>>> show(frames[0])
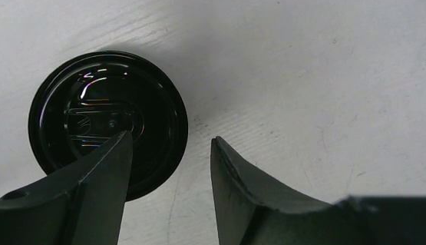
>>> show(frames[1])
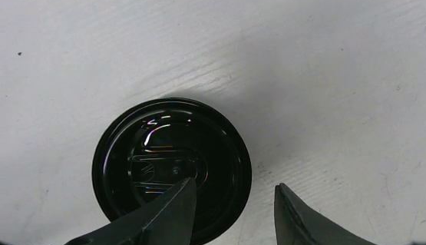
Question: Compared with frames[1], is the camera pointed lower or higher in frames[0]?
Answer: Lower.

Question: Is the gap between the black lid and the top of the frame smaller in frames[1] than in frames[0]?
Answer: No.

